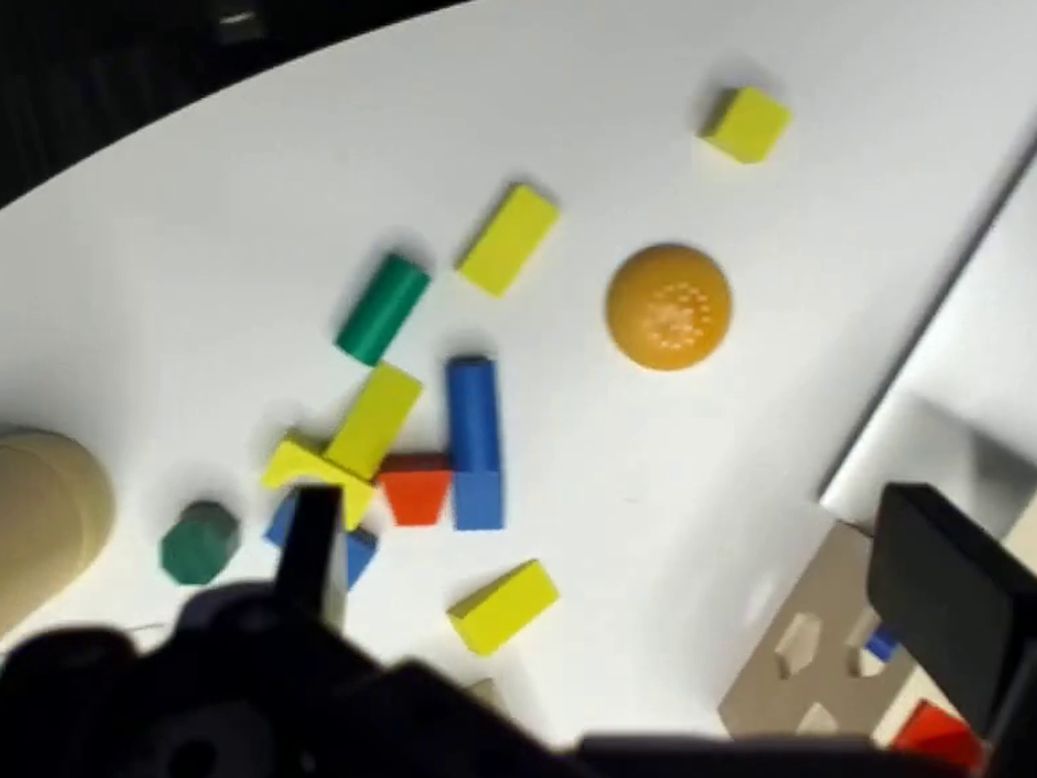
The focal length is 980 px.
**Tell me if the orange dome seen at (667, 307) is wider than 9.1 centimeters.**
no

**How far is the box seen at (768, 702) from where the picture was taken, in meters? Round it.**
0.55 meters

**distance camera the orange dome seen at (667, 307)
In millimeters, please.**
544 millimeters

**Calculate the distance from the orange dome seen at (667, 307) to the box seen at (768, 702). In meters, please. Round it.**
0.23 meters

